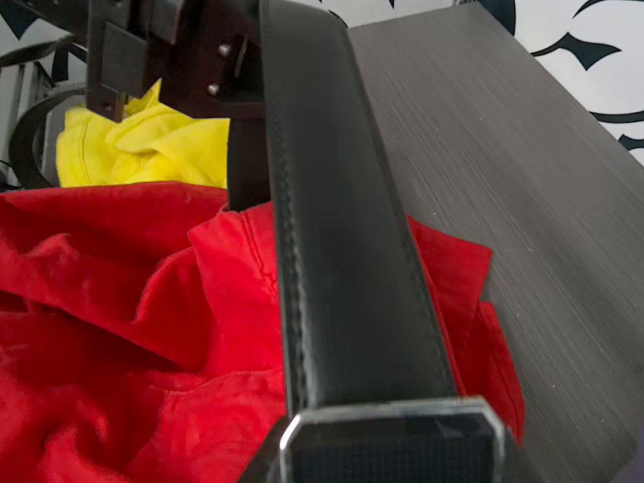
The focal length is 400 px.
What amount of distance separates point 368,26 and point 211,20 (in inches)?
23.30

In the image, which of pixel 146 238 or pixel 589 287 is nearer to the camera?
pixel 146 238

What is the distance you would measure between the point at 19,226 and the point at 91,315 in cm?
6.7

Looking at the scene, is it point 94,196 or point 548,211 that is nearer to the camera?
point 94,196

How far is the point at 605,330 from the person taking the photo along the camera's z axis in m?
0.350

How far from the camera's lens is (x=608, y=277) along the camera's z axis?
14.85 inches

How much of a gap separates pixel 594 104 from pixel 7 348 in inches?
27.08

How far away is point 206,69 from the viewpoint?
19.0 centimetres

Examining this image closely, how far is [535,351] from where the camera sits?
349 millimetres

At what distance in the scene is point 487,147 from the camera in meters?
0.496

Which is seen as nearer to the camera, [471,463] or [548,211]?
[471,463]

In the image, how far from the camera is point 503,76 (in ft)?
1.891

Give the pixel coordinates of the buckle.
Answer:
(392, 463)

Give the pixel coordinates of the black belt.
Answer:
[342,220]

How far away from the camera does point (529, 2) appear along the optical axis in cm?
59.5

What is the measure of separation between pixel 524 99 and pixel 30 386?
60.9cm

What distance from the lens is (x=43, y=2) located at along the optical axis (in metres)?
0.186

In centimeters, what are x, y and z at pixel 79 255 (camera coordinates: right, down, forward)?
(-14.4, 0.6, 27.5)

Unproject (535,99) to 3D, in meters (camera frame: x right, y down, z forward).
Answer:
(0.325, -0.202, 0.540)
